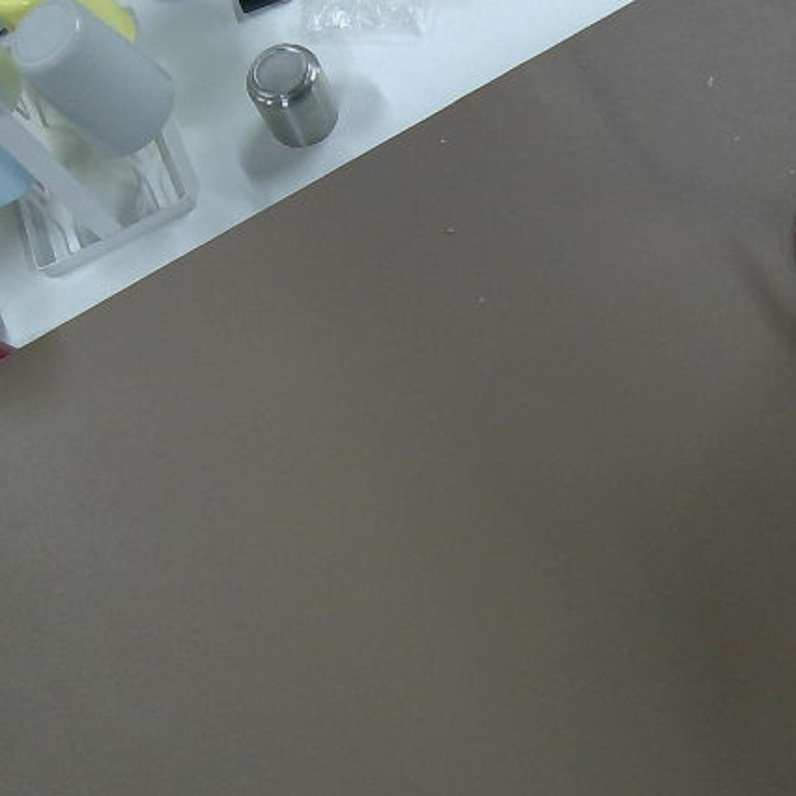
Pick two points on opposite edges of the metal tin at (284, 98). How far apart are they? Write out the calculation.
Real span ≈ 5.3 cm
Opposite edges: (260, 111), (325, 79)
Span in pixels = sqrt((325 - 260)^2 + (111 - 79)^2) = 72 px
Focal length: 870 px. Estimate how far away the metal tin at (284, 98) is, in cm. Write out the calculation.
Depth = focal length * real span / span in pixels = 870 * 5.3 / 72 = 64.0 cm
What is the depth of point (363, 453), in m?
0.48
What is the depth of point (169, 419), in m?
0.51
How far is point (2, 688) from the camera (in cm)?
47.8
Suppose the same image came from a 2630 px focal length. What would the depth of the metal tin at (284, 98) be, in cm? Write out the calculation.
Depth = focal length * real span / span in pixels = 2630 * 5.3 / 72 = 193.6 cm
